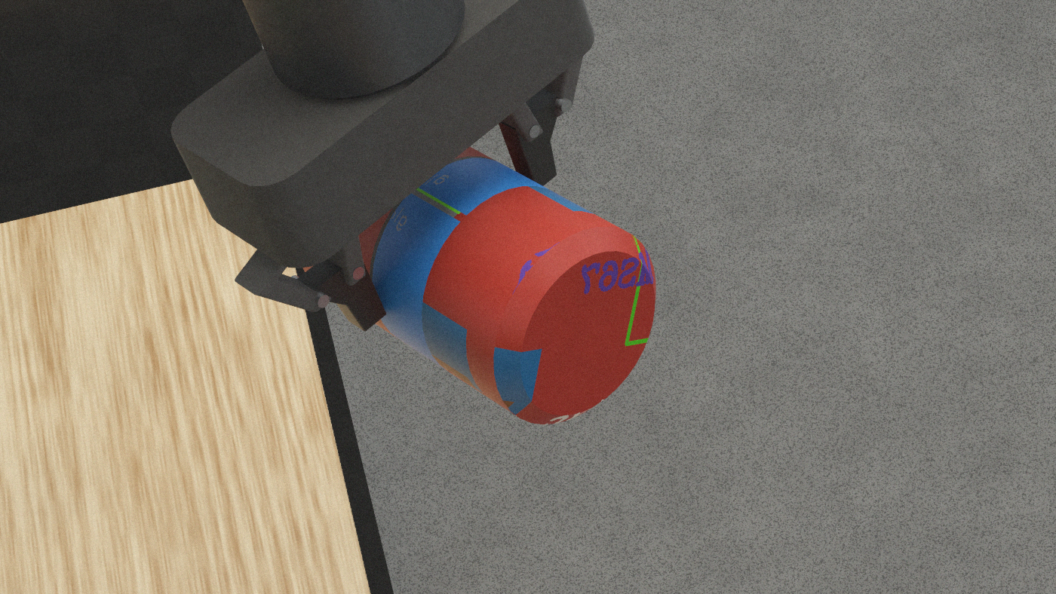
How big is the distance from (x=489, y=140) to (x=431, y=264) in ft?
4.663

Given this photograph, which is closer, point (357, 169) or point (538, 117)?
point (357, 169)

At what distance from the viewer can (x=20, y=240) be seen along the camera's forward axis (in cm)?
120.3

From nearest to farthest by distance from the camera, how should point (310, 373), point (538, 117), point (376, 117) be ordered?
point (376, 117)
point (538, 117)
point (310, 373)

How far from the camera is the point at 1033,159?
2.076 m

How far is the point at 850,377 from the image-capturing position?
1.933 metres

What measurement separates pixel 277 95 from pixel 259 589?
0.396 meters

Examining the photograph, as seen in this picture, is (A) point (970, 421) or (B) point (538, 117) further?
(A) point (970, 421)

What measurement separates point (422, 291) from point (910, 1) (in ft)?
5.138

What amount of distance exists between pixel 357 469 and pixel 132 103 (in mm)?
405

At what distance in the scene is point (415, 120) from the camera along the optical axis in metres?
0.699

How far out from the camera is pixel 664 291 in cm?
201.3

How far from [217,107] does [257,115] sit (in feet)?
0.054

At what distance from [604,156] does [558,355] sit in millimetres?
1407

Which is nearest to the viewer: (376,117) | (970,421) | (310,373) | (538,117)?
(376,117)

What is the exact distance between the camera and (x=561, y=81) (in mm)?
770

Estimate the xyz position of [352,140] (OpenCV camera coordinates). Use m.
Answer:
(-0.053, -0.047, 0.686)

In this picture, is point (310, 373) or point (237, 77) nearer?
point (237, 77)

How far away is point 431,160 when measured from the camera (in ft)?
2.331

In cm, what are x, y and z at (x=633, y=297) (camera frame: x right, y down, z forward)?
(3.4, 0.0, 74.1)

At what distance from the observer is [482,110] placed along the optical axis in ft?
2.351

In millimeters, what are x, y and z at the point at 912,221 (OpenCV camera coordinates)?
(343, -68, 2041)

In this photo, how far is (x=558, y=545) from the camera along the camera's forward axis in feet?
6.066
